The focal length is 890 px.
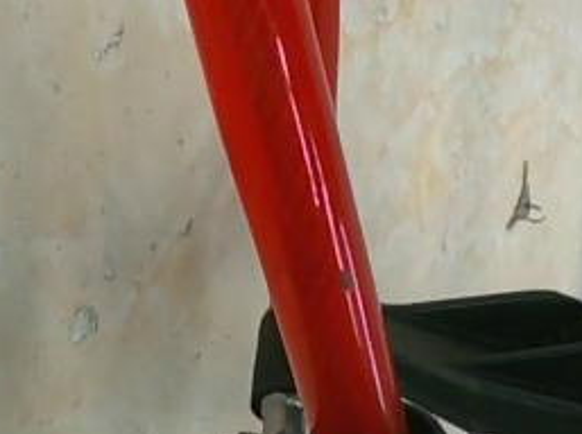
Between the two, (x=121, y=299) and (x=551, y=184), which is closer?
(x=121, y=299)

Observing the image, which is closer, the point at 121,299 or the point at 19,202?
the point at 19,202

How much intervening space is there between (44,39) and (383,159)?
173 millimetres

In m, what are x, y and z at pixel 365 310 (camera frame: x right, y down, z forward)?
(0.009, 0.011, 0.105)

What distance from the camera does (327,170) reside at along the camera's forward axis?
3.85 inches

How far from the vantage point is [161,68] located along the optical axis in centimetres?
22.9

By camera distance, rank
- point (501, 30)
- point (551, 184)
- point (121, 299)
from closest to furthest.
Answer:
point (121, 299) → point (501, 30) → point (551, 184)

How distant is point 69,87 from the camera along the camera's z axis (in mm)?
203

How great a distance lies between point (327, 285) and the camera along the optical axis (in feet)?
0.33

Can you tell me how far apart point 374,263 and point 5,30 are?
193 millimetres

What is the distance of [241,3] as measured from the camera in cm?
9.3

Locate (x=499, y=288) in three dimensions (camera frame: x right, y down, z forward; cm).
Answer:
(11.9, 4.1, 49.7)

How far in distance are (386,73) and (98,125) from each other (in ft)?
0.50

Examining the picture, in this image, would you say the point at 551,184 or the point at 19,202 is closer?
the point at 19,202

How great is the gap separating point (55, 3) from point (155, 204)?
2.16 inches

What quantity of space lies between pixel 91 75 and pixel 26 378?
6.9cm

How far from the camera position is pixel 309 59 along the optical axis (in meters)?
0.10

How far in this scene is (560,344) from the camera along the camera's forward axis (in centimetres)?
21.9

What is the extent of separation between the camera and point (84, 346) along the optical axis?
0.702 ft

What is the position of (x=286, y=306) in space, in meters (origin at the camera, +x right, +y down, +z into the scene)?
(0.000, 0.010, 0.103)

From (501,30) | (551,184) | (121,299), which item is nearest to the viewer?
(121,299)

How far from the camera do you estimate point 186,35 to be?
23.6 cm

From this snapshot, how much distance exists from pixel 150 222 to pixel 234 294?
0.05 meters
